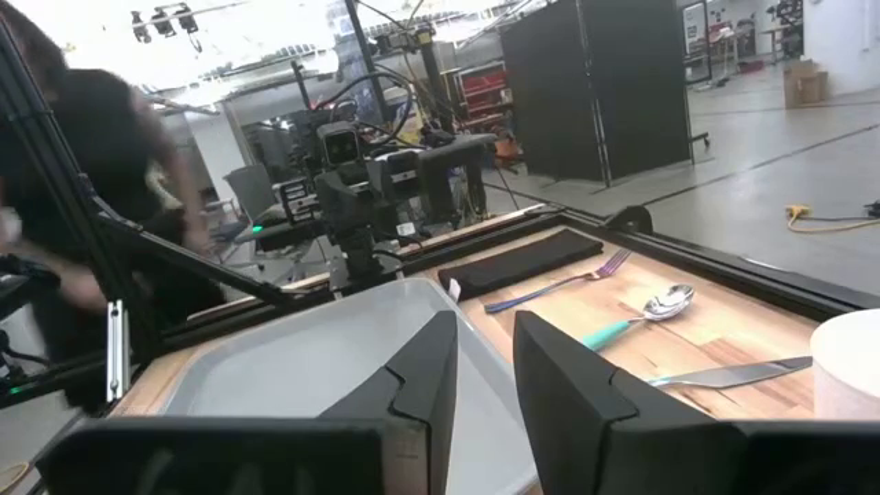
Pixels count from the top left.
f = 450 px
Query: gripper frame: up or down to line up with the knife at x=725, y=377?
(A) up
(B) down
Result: B
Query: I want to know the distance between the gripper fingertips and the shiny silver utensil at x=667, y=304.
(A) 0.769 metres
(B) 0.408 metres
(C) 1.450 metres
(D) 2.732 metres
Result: B
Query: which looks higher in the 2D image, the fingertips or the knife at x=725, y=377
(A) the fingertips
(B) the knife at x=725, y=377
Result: A
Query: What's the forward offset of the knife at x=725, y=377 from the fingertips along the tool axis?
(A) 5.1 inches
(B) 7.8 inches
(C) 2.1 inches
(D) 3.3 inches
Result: B
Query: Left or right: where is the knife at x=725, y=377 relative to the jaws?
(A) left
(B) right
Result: B
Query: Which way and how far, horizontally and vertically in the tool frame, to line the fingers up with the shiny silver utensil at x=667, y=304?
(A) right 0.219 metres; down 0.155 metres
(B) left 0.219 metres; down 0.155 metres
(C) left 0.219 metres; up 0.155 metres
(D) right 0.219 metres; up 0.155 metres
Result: A
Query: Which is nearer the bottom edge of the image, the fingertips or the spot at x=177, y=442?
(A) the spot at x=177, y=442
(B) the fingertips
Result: A
